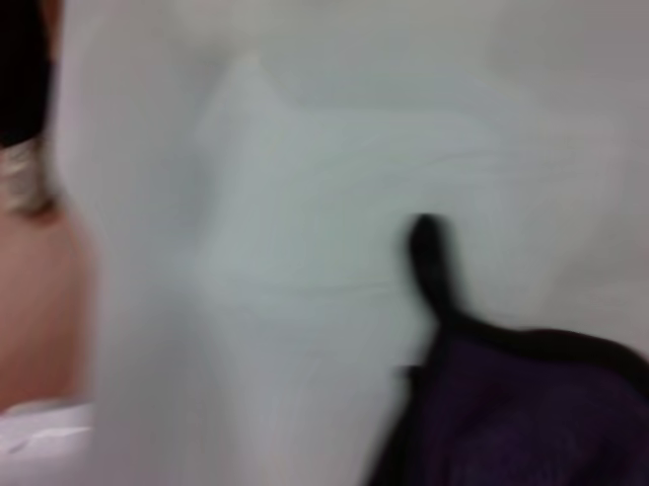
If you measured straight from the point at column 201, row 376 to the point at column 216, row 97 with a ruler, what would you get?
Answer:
The straight-line distance between the point at column 201, row 376 and the point at column 216, row 97 is 120mm.
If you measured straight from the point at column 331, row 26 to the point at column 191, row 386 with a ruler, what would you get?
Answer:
The straight-line distance between the point at column 331, row 26 and the point at column 191, row 386 is 165mm.
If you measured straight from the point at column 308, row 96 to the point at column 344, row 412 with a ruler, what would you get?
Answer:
The straight-line distance between the point at column 308, row 96 and the point at column 344, row 412 is 132mm.
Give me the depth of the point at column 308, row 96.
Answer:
Looking through the camera, the point at column 308, row 96 is about 264mm away.
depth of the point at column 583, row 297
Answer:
In this image, the depth of the point at column 583, row 297 is roughly 224mm.
